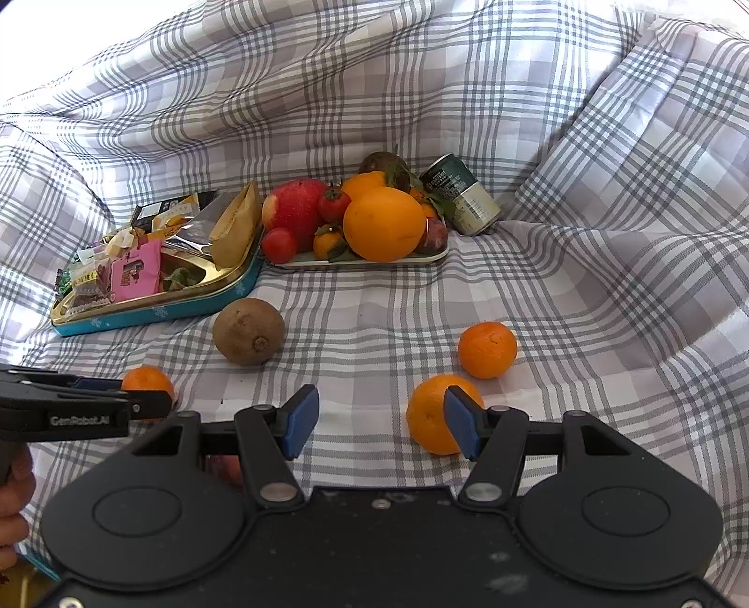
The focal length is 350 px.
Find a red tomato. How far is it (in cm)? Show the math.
Pixel: (279, 243)
Edges: (270, 230), (289, 261)
Size in the image = sqrt((289 - 270)^2 + (261 - 230)^2) = 36 px
True size ≈ 3.5 cm
Distance from the camera = focal length * true size / size in the image = 350 * 3.5 / 36 = 34.0 cm
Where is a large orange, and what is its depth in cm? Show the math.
Pixel: (487, 347)
Edges: (458, 350), (517, 350)
Size in the image = 517 - 458 = 59 px
True size ≈ 3.9 cm
Distance from the camera = focal length * true size / size in the image = 350 * 3.9 / 59 = 23.1 cm
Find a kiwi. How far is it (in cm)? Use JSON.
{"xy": [248, 330], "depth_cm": 22.9}
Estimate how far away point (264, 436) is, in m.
0.077
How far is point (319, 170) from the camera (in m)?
0.421
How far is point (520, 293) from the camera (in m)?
0.293
